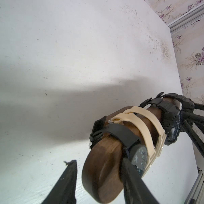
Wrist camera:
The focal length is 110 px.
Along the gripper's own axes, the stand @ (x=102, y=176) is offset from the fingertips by 0.1 cm to the right, 0.3 cm down and 0.7 cm back.
